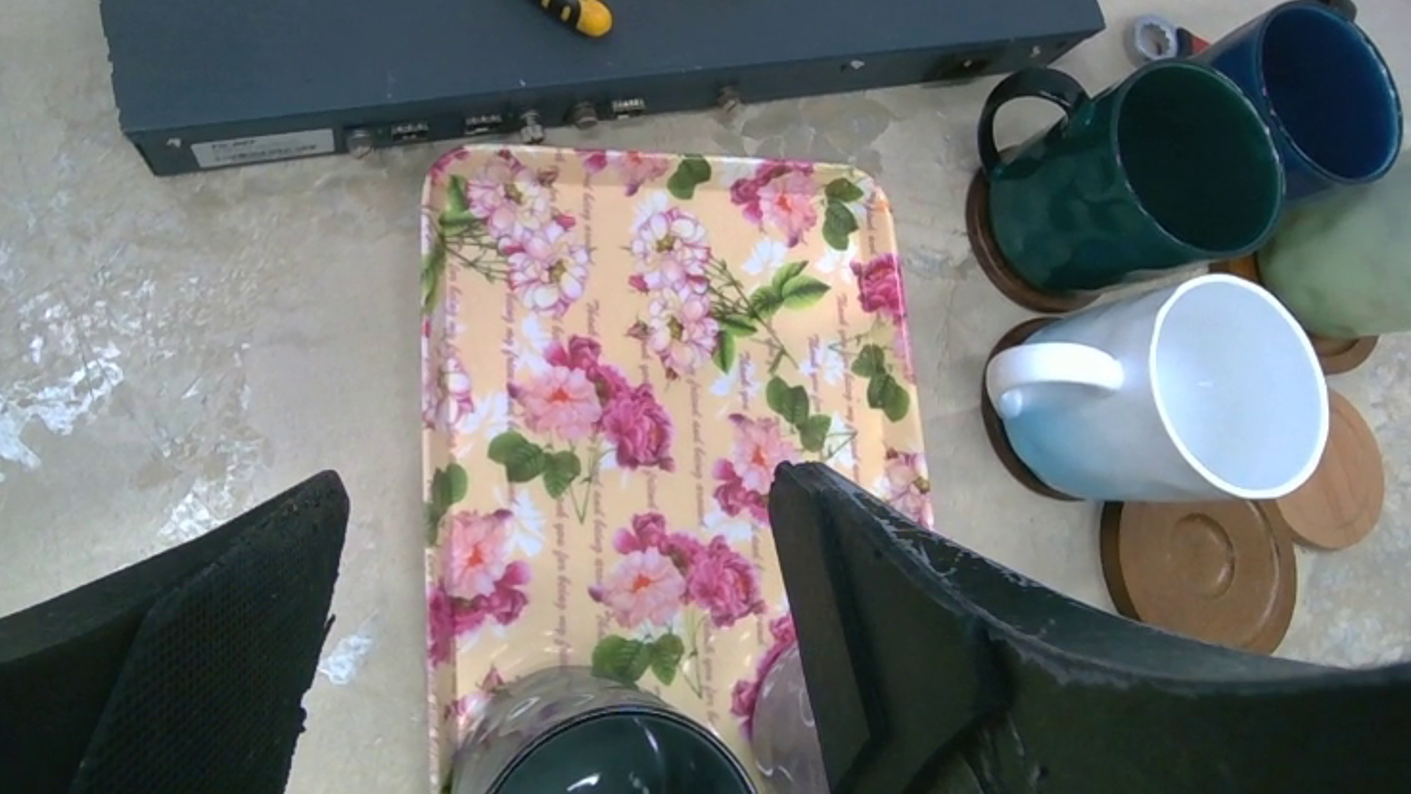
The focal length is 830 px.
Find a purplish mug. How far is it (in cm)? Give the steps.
Position in the image: (1132, 392)
Endpoints: (1131, 298), (1188, 501)
Size in the image = sqrt((1188 - 1131)^2 + (501 - 298)^2) = 211 px
Physical size: about 8.1 cm
Distance from the camera = focal length * physical size / size in the image = 830 * 8.1 / 211 = 31.9 cm
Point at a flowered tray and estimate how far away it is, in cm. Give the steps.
Position in the image: (668, 332)
Endpoints: (425, 468), (920, 455)
Size in the image = sqrt((920 - 425)^2 + (468 - 455)^2) = 495 px
Physical size: about 21.3 cm
Distance from the camera = focal length * physical size / size in the image = 830 * 21.3 / 495 = 35.7 cm
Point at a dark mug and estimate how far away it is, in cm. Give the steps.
Position in the image: (1170, 179)
Endpoints: (1121, 83), (1143, 275)
Size in the image = sqrt((1143 - 1121)^2 + (275 - 83)^2) = 193 px
Physical size: about 8.1 cm
Distance from the camera = focal length * physical size / size in the image = 830 * 8.1 / 193 = 34.8 cm
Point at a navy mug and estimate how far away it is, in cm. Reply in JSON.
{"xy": [1300, 60], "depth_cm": 39.5}
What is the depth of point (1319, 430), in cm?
31.7
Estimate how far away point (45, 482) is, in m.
0.287
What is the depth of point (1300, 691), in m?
0.043
